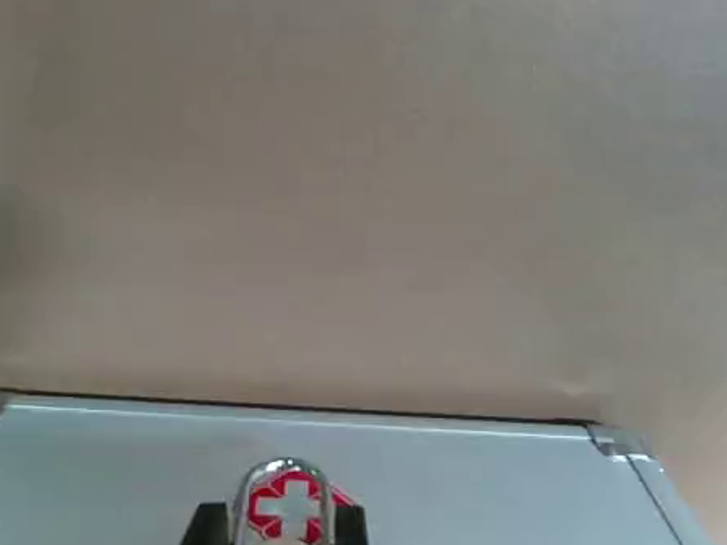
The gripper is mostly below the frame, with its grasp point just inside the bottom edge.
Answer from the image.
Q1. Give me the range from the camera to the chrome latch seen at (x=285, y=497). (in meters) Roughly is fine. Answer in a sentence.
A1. From the viewpoint of this photo, the chrome latch seen at (x=285, y=497) is 0.18m away.

